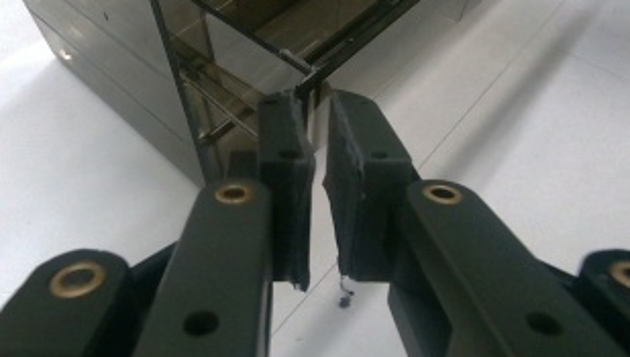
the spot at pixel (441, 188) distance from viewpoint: 82 mm
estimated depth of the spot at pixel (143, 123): 186 mm
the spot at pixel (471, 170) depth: 204 mm
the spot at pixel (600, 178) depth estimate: 205 mm
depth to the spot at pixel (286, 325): 163 mm
